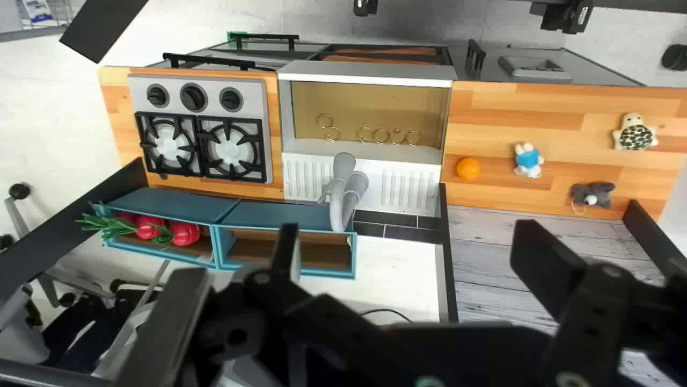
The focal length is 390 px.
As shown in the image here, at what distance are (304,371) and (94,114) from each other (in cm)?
184.4

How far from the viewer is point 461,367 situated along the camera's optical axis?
0.269 feet

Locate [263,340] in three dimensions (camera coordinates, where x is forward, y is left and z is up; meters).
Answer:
(0.114, 0.023, -0.042)

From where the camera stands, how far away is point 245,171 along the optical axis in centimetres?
86.5

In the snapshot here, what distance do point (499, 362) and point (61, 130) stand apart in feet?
6.667

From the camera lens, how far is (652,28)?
1.033 m

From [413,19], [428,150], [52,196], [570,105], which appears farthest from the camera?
[52,196]

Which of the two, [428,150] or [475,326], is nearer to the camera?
[475,326]

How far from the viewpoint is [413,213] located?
31.18 inches

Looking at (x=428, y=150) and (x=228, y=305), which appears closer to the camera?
(x=228, y=305)

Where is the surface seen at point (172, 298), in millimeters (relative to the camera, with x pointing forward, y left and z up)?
(102, 44, -27)

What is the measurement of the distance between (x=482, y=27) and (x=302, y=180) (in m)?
0.702

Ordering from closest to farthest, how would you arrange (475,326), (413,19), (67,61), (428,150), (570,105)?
(475,326) < (570,105) < (428,150) < (413,19) < (67,61)

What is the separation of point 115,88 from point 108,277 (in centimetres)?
173.7

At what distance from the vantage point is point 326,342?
0.269ft

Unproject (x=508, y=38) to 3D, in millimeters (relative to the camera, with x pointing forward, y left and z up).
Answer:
(1102, -463, 435)

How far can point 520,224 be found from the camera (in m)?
0.155

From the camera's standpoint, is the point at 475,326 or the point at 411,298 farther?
the point at 411,298

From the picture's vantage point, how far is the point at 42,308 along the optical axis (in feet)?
7.341

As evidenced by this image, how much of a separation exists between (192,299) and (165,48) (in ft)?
4.819

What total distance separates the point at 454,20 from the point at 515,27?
16.5 centimetres

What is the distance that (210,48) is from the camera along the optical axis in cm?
115.9

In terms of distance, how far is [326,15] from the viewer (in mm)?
1176
